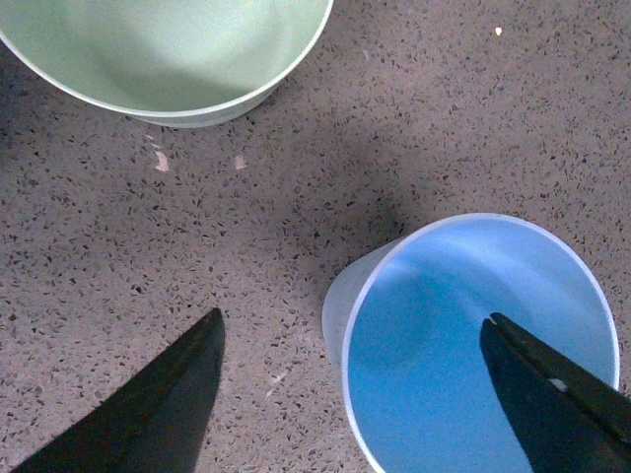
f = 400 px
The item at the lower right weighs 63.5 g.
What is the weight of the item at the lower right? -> It weighs 63.5 g.
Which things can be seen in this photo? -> A light-blue cup or bowl, a pale green bowl, two dark gripper fingers and a speckled surface.
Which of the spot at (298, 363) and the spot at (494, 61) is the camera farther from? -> The spot at (494, 61).
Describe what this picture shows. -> Dark, blurry gripper fingers reach in from the bottom, one of them over an empty light-blue cup or bowl, with a pale green bowl at the upper left, all on a speckled grey-brown surface.
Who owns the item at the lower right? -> Can't tell from the photo.
